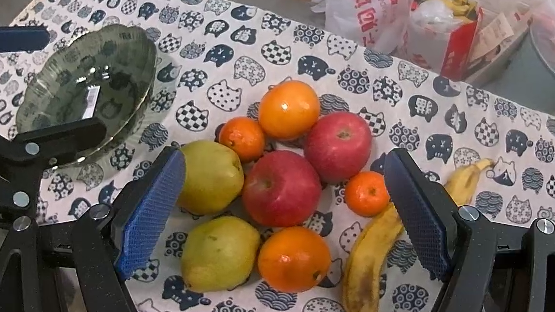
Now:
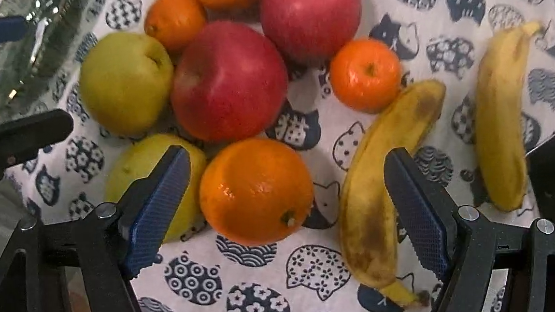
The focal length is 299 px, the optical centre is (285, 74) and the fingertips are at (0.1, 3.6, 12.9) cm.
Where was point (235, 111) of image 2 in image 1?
[292, 209]
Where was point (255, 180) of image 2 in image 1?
[301, 251]
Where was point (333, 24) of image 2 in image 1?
[353, 162]
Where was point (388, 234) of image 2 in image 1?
[374, 290]
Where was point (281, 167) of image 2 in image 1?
[315, 244]
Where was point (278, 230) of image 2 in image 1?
[310, 282]
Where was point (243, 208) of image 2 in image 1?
[292, 267]
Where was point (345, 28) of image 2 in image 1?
[360, 165]
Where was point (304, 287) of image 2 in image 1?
out of view
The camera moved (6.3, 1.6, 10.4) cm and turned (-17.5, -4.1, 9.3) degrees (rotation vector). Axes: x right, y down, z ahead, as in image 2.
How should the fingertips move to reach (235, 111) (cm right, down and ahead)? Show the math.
In image 1: (292, 209)
Lens distortion: small
With the camera's turn undone = (292, 209) rotated by (17.5, 4.1, -9.3) degrees = (325, 106)
Disparity in x = 325 - 235 = 90 px
Pixels from centre = 325 - 285 = 40 px
Depth = (focal length * move right - pixels from centre * move ahead) / disparity = (299 * 6.3 - 40 * 10.4) / 90 = (1883.7 - 416) / 90 = 1467.7 / 90 = 16.3 cm
Right of the camera = (x - centre x) * depth / focal length = (235 - 285) * 16.3 / 299 = -2.7 cm
Down from the camera = (y - centre y) * depth / focal length = (111 - 74) * 16.3 / 299 = 2.0 cm
From the fingertips = (right, down, depth) - fingertips = (-2.7, 2.0, 16.3) - (0.1, 3.6, 12.9) = (-2.8, -1.6, 3.4) cm
Would the fingertips close on that exact spot? no
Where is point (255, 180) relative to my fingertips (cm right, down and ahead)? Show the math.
In image 1: (301, 251)
Lens distortion: too large to triangulate
Estimated depth ~ 14.4 cm
Right of the camera ~ -1.5 cm
Down from the camera ~ 5.4 cm
From the fingertips = (right, down, depth) - fingertips = (-1.5, 5.4, 14.4) - (0.1, 3.6, 12.9) = (-1.6, 1.8, 1.5) cm
Would the fingertips close on that exact spot? no
